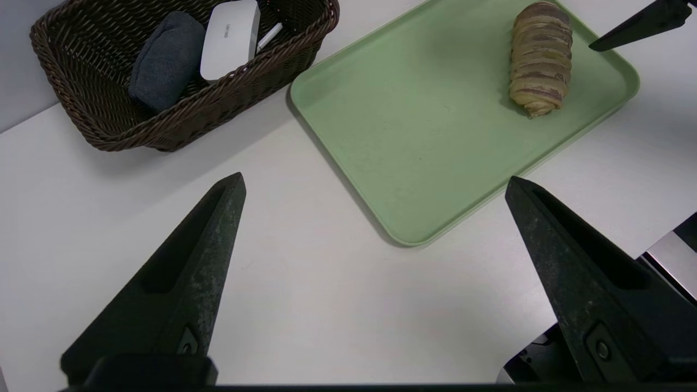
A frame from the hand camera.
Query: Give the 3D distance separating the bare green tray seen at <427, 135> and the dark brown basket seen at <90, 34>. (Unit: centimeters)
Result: 41.8 cm or so.
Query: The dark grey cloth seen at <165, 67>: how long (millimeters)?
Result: About 124 mm.
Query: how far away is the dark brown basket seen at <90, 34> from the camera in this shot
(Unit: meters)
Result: 0.410 m.
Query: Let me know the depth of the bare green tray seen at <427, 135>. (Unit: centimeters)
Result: Depth: 43.3 cm.
